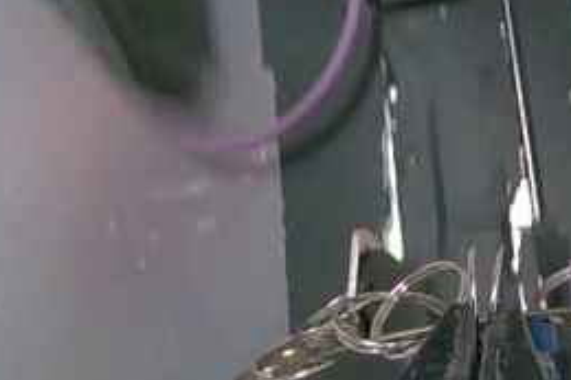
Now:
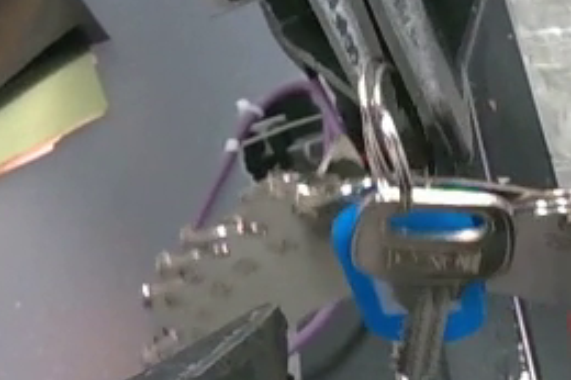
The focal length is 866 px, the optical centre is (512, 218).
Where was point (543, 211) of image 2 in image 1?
moved
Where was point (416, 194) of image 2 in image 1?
moved
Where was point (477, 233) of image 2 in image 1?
moved
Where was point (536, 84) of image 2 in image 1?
out of view
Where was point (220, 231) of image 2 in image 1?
moved
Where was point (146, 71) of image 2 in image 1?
out of view
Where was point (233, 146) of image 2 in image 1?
out of view
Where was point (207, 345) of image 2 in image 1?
on the gripper
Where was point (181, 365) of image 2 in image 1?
on the gripper
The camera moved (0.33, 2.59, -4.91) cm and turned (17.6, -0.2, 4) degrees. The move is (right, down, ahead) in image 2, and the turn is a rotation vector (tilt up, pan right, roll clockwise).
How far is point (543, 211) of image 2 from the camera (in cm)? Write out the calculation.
Match in image 1: it moved, so can't triangulate
Depth by eye ≈ 13.6 cm
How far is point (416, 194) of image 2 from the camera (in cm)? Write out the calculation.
Match in image 1: it moved, so can't triangulate
Depth by eye ≈ 13.1 cm
